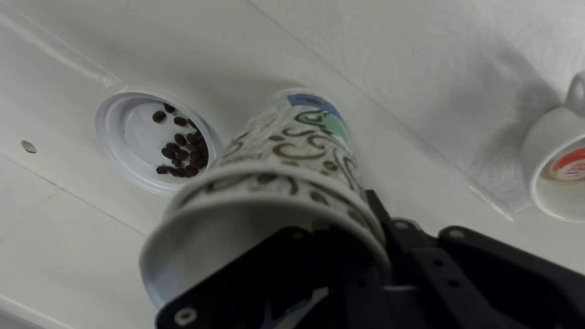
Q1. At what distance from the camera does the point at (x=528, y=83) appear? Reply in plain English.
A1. From where the picture was taken, the point at (x=528, y=83) is about 19.0 centimeters away.

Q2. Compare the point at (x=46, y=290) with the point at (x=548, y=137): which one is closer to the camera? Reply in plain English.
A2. Comparing how far the point at (x=46, y=290) and the point at (x=548, y=137) are from the camera, the nearer is the point at (x=548, y=137).

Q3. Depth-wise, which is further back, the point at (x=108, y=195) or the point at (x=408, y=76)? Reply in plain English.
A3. Ranking the point at (x=108, y=195) and the point at (x=408, y=76) by depth, the farther comes out as the point at (x=108, y=195).

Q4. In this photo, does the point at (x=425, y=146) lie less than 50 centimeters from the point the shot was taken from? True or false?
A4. True

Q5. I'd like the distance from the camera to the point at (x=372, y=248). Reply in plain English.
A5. The point at (x=372, y=248) is at a depth of 10.3 centimeters.

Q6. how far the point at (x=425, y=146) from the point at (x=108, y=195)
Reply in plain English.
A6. The point at (x=425, y=146) and the point at (x=108, y=195) are 29.3 centimeters apart.

